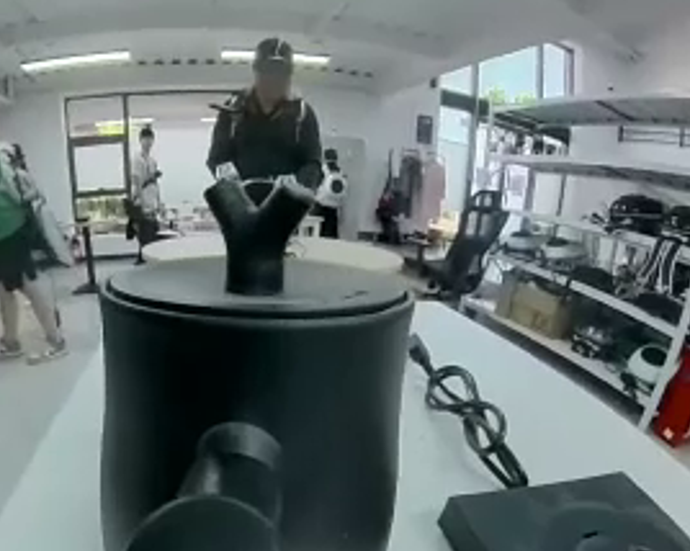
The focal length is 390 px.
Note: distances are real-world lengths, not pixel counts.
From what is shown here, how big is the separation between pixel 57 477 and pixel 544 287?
10.790 ft

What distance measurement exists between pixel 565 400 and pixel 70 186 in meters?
6.041

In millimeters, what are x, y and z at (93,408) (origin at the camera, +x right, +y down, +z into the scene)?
(-213, 109, 275)

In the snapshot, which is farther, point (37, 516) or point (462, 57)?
point (462, 57)

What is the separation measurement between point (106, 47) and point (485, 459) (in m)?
5.122

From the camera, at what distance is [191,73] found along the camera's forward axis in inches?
198.10

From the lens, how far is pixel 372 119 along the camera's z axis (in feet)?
20.130

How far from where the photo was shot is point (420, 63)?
16.175 feet

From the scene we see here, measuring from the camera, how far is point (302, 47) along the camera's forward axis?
4.532 m

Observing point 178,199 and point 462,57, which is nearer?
point 462,57

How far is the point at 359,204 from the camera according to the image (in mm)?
6333

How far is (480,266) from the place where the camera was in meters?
3.259

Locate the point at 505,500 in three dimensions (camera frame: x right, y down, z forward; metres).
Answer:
(0.105, 0.125, 0.215)

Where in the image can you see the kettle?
[253, 397]

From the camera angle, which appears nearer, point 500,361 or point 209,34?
point 500,361

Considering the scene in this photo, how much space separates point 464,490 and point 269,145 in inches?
72.52

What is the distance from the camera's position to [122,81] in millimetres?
4654

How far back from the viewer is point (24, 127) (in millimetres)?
4244
